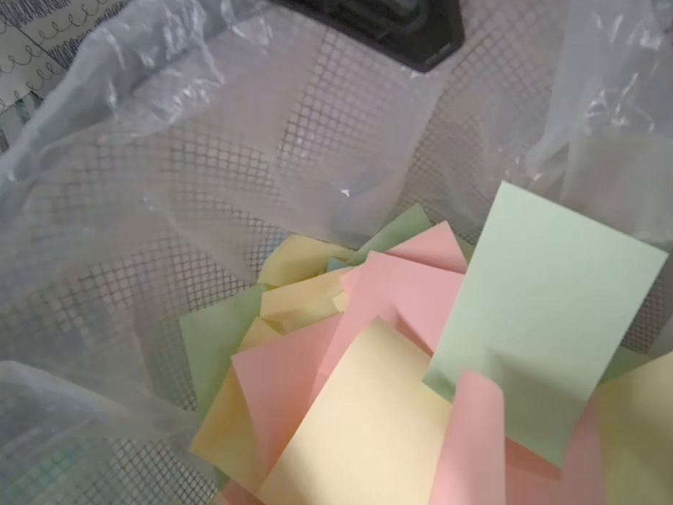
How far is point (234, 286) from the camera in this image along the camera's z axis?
8.49 inches

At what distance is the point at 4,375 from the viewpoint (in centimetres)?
13.2

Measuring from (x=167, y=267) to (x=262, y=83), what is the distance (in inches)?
2.81

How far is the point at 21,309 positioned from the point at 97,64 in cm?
6.3

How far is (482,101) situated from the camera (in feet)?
0.540

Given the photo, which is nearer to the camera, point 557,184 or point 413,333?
point 557,184

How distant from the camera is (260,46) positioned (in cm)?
14.5

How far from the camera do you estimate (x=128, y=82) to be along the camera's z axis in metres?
0.139

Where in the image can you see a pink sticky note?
(480, 471)

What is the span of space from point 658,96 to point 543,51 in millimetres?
35

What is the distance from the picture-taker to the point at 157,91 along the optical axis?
0.145 meters

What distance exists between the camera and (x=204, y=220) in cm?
18.8

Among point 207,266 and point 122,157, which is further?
point 207,266

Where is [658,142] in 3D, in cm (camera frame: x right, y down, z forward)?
(9.2, -2.9, 13.1)

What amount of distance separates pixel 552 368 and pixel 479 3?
0.368 feet

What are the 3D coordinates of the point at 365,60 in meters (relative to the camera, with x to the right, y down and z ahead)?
(0.010, -0.055, 0.155)

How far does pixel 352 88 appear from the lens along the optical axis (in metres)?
0.164
